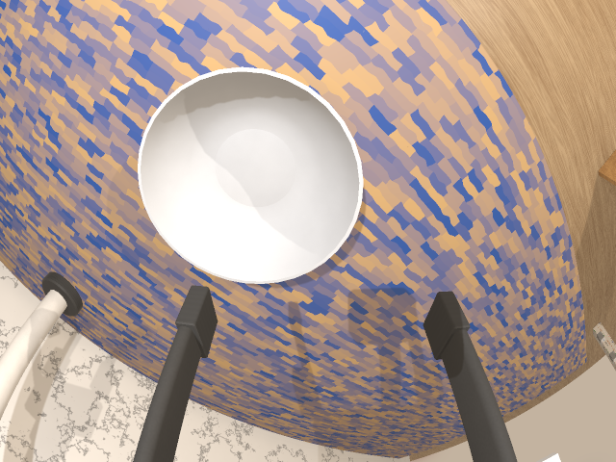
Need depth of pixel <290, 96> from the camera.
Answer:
I'd say 18.7 cm.
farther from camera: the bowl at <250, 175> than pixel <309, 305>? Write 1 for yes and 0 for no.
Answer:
0
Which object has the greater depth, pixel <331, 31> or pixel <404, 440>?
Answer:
Pixel <404, 440> is the farther one.
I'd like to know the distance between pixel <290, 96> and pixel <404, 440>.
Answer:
~91.9 cm
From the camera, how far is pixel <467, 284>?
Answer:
Depth: 31.6 cm.
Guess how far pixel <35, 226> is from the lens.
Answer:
I'd estimate 29.2 cm.
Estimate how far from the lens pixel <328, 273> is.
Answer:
Estimated at 31.0 cm.
